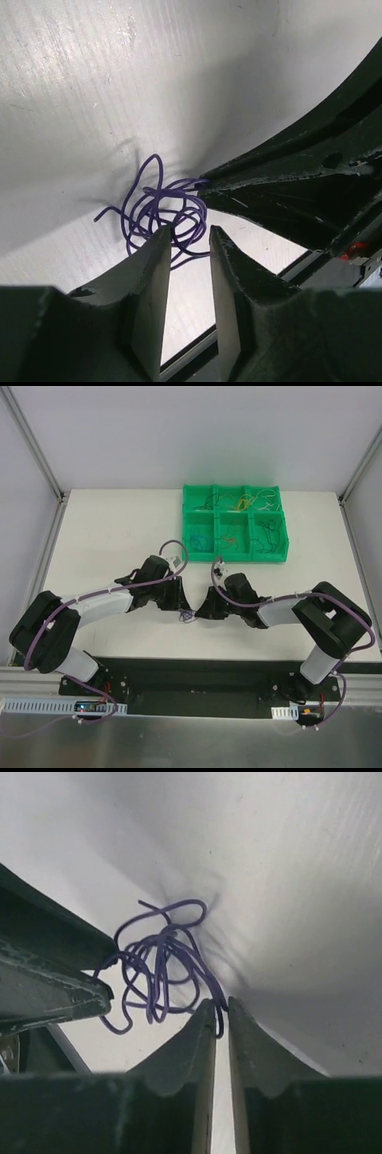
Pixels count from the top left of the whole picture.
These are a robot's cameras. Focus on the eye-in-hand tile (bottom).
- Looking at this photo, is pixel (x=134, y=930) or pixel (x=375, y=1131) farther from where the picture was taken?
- pixel (x=134, y=930)
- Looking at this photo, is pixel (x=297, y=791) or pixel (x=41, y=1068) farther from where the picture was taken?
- pixel (x=41, y=1068)
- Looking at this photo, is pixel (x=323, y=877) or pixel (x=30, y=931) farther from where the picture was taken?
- pixel (x=30, y=931)
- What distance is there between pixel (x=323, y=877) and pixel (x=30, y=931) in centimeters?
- Close to 10.5 cm.
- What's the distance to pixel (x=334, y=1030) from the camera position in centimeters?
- Roughly 12.2 cm.
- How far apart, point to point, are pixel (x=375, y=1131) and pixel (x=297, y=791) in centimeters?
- Looks like 11.4 cm.
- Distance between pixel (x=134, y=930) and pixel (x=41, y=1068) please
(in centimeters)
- My estimate is 21.3 cm.
